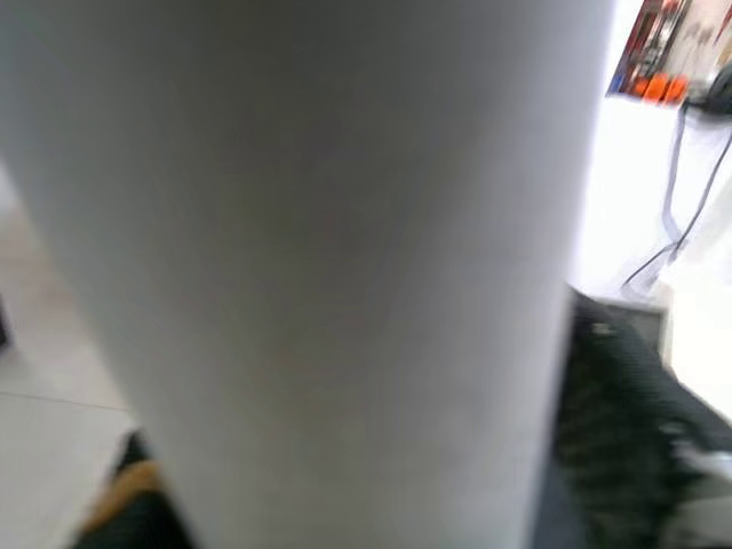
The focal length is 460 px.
How far away from the viewer does the surface at (460, 463) sit?
A: 3.9 cm
B: 10.1 cm
C: 6.2 cm
C

The surface at (514, 55) closer than the surface at (228, 456)?
A: No
B: Yes
B

Tell me the distance from the viewpoint to the surface at (188, 140).
A: 5.0 cm
B: 9.4 cm
A

